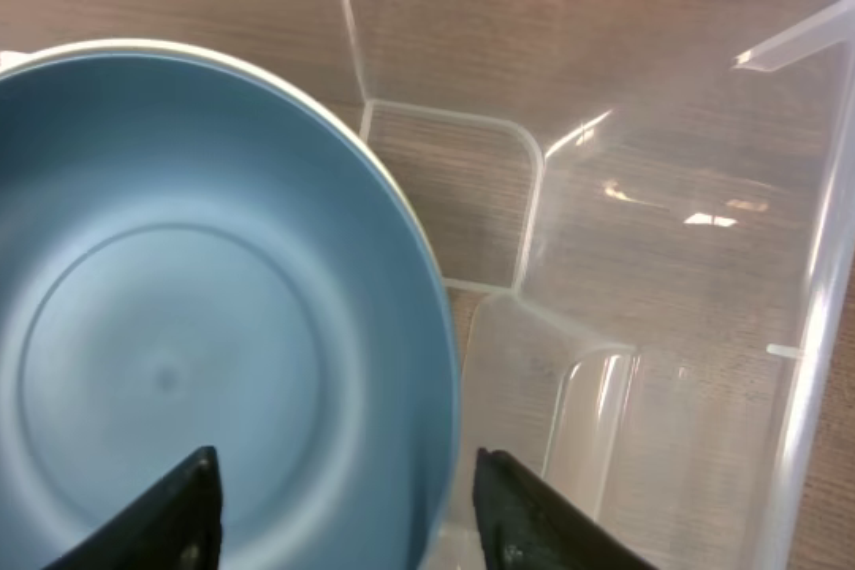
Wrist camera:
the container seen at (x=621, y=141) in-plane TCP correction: 11.0 cm to the right; 3.6 cm up
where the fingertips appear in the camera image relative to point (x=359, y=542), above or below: above
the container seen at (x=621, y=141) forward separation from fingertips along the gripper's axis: 15.2 cm
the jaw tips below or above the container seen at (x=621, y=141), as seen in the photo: below
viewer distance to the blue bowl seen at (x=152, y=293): 20.2 cm
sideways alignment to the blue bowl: 8.3 cm to the left
